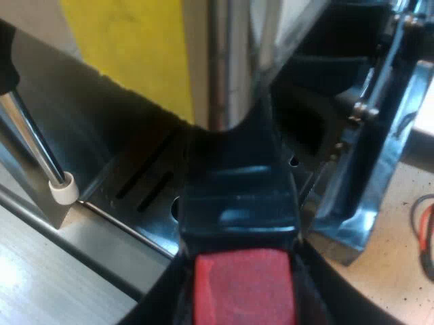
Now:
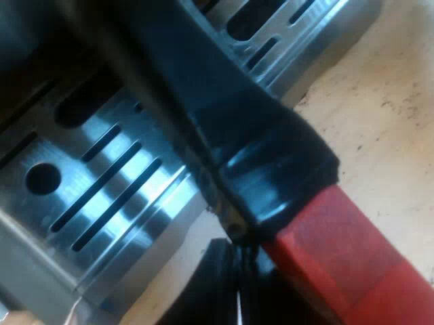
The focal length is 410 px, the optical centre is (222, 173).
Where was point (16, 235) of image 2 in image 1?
hidden
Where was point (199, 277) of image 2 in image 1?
on the gripper
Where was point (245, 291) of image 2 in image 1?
on the gripper
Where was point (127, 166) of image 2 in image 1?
hidden
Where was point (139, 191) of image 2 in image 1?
hidden
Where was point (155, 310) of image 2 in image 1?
hidden
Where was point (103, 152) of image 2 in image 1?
hidden
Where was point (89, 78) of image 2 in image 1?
hidden
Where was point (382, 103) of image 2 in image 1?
out of view
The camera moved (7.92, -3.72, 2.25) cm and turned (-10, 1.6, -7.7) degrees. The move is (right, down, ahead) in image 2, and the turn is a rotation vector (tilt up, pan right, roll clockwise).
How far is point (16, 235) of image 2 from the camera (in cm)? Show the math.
In image 1: hidden, so can't triangulate
Depth by eye ≈ 21.7 cm
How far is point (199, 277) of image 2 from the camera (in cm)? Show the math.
In image 1: it moves with the camera, so can't triangulate
Depth by eye ≈ 9.2 cm
